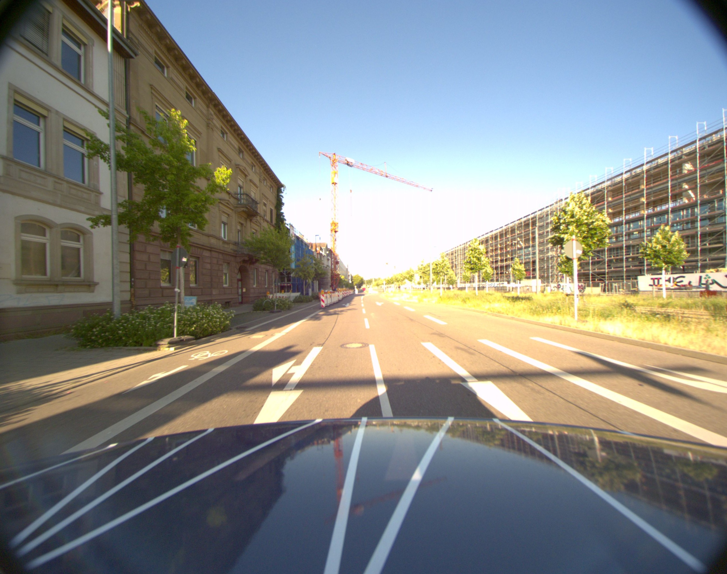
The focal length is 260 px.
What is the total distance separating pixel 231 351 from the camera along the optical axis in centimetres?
744

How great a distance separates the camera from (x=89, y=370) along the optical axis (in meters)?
5.56

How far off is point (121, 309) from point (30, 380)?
291 inches

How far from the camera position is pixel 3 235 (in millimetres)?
7528

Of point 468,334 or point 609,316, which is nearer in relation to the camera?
point 468,334

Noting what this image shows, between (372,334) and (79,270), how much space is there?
11375 mm

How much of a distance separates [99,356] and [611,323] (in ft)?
49.6

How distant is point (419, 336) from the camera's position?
27.8 feet

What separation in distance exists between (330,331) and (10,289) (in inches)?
382

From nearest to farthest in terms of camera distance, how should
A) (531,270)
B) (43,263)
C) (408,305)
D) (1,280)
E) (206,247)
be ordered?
(1,280) → (43,263) → (206,247) → (408,305) → (531,270)

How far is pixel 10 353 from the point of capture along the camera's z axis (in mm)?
6663

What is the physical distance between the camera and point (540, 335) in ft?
26.0

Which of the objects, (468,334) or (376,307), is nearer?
(468,334)

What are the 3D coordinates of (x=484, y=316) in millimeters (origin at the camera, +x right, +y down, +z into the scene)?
(6036, 1328, 12881)

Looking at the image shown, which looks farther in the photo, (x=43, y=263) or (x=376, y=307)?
(x=376, y=307)

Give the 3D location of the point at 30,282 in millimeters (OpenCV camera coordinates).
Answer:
(-10831, -242, 8256)

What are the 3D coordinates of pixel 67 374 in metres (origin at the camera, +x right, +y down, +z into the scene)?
(-6.20, 1.76, 5.31)

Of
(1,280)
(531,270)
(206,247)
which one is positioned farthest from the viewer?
(531,270)

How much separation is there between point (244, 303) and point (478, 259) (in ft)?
68.5

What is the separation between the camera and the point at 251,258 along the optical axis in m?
22.3

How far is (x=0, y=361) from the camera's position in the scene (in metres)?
5.95

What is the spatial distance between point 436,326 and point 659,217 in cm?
5192

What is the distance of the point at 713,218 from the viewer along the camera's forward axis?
3256 centimetres
